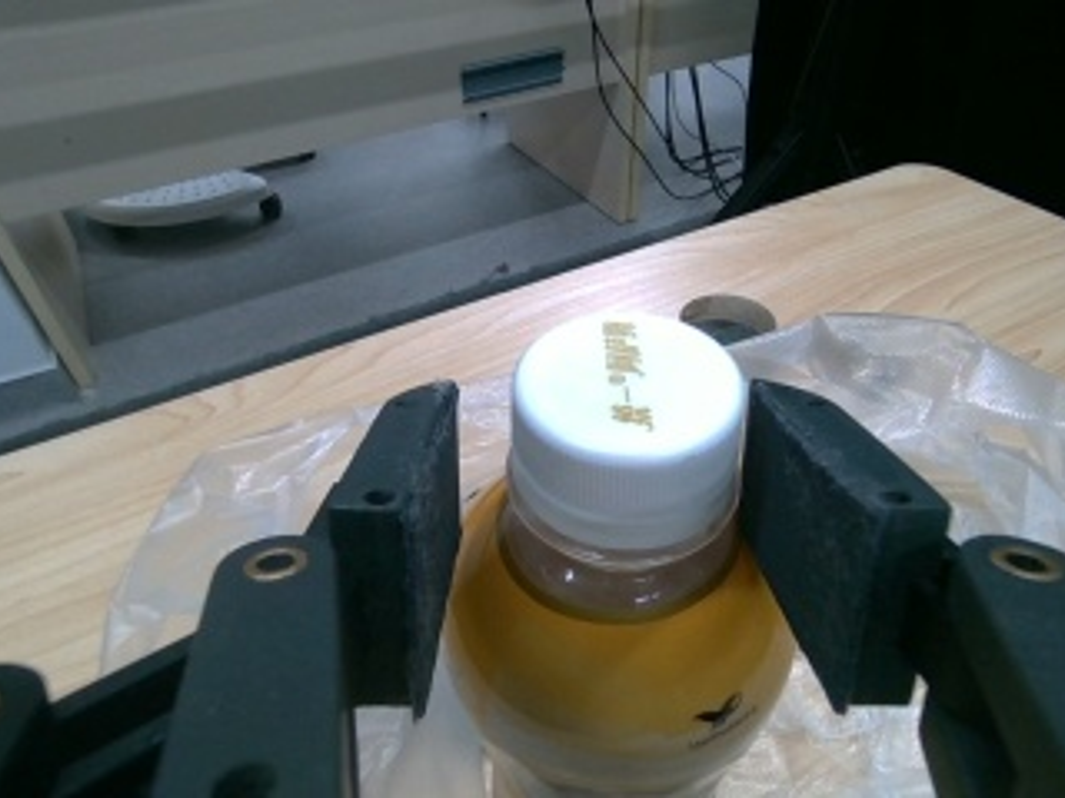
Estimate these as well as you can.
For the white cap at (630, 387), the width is 1.0 inches.
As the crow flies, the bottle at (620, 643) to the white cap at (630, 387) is 1.2 inches.
